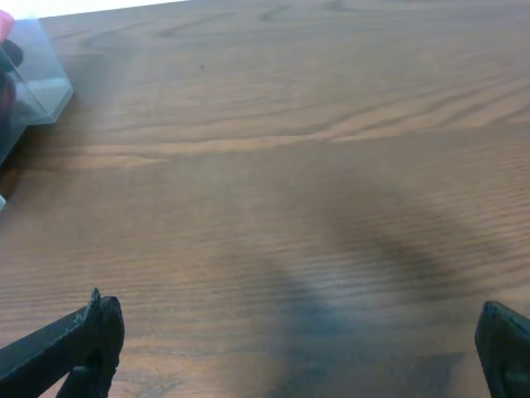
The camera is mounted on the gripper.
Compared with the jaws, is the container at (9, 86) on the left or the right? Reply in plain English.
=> It's left for the container.
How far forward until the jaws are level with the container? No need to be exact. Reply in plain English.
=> 27 centimetres or so.
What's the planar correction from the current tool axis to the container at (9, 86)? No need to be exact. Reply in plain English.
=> It's 27 centimetres left and 3 centimetres up in the gripper's frame.
